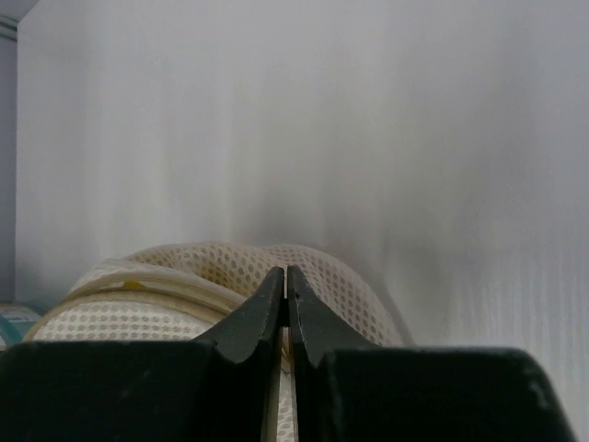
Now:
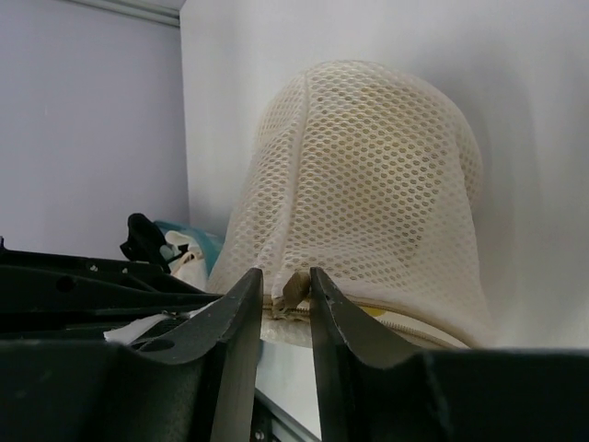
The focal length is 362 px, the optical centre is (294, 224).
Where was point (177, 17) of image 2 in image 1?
[14, 28]
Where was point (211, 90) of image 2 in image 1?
[51, 130]
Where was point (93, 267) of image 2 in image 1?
moved
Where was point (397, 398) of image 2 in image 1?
on the gripper
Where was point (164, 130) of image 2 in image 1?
out of view
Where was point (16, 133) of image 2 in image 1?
out of view
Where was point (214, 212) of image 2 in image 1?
[47, 280]
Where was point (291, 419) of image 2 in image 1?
out of view
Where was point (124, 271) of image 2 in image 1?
moved
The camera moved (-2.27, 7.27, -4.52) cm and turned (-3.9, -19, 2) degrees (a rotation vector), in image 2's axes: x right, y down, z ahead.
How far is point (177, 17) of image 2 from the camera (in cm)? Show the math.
Same point in image 1: (14, 28)
Lens distortion: small
With the camera's turn undone = (14, 28) rotated by (3.9, 19, -2) degrees = (160, 39)
Parallax in y = 39 - 17 = 22 px
Pixels from centre = 39 - 224 = -185 px
Depth = (focal length × move down - pixels from centre × move ahead) / parallax = (362 × 7.27 - (-185) × (-4.52)) / 22 = (2631.74 - 836.2) / 22 = 1795.54 / 22 = 81.6 cm
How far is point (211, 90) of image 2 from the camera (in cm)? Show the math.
Same point in image 1: (51, 130)
Lens distortion: small
With the camera's turn undone = (51, 130) rotated by (3.9, 19, -2) degrees = (192, 124)
Parallax in y = 124 - 90 = 34 px
Pixels from centre = 124 - 224 = -100 px
Depth = (focal length × move down - pixels from centre × move ahead) / parallax = (362 × 7.27 - (-100) × (-4.52)) / 34 = (2631.74 - 452) / 34 = 2179.74 / 34 = 64.1 cm
